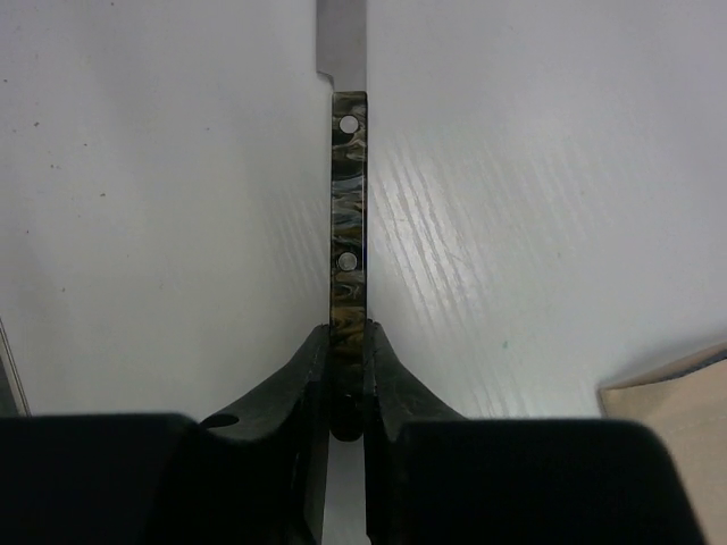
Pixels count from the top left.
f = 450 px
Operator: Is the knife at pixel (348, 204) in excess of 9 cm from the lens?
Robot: yes
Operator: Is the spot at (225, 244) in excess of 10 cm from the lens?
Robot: yes
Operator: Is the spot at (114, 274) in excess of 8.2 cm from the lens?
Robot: yes
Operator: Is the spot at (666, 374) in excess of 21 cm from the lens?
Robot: no
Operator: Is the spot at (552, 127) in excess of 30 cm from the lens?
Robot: no
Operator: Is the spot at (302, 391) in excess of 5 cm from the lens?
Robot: yes
